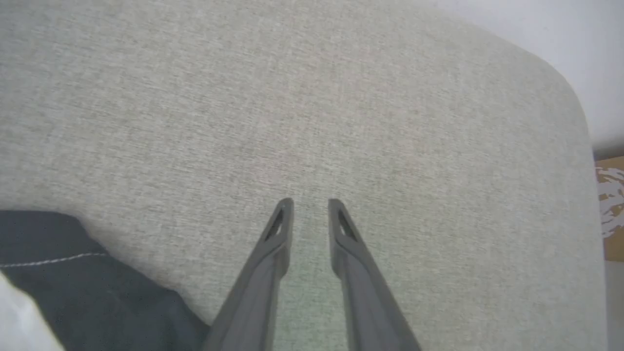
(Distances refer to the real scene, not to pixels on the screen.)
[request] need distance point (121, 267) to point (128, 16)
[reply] About 14cm.
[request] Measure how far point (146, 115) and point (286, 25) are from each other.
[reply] About 11cm.
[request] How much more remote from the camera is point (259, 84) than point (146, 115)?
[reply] About 2cm.
